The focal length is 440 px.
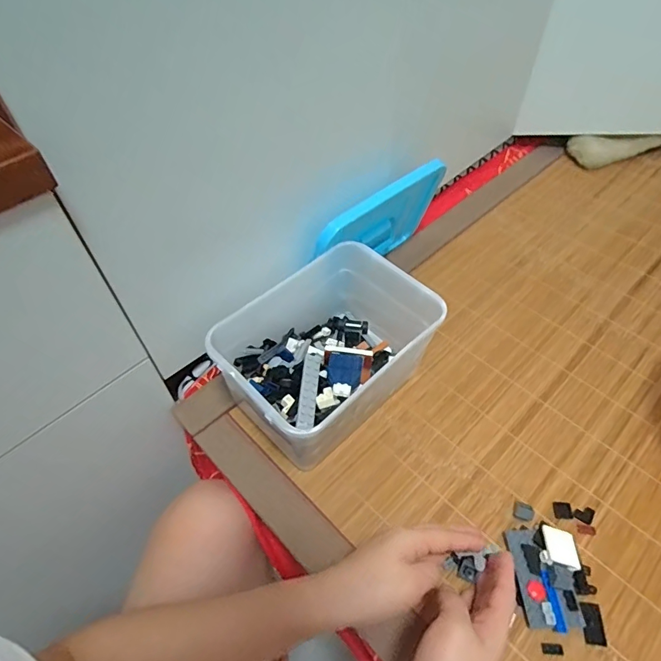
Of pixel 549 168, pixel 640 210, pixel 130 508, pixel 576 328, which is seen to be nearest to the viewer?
pixel 130 508

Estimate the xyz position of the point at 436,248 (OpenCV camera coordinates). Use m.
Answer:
(0.163, -0.125, 0.693)

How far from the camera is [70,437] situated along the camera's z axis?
1.416 feet

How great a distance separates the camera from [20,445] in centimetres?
39.6

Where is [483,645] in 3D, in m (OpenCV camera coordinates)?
(0.107, 0.220, 0.301)

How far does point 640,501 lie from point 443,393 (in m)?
0.220

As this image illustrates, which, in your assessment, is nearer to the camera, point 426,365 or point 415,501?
point 415,501

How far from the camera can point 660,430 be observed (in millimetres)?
497

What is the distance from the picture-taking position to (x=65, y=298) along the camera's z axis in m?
0.372

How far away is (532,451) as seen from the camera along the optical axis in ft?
1.584

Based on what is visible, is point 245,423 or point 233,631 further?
point 245,423

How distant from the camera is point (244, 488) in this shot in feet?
1.518

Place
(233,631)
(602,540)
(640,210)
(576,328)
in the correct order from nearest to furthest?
(233,631)
(602,540)
(576,328)
(640,210)

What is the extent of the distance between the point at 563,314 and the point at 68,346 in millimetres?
594

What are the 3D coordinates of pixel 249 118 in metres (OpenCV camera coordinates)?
(-0.073, -0.190, 0.407)

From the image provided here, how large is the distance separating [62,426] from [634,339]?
67.7 cm

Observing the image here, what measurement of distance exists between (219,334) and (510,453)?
1.106 ft

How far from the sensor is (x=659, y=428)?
0.499 meters

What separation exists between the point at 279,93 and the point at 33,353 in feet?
1.050

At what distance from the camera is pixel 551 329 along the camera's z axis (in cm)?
59.1

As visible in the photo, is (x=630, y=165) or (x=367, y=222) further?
(x=630, y=165)

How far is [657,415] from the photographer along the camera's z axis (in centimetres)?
50.9

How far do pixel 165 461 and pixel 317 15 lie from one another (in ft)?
1.629
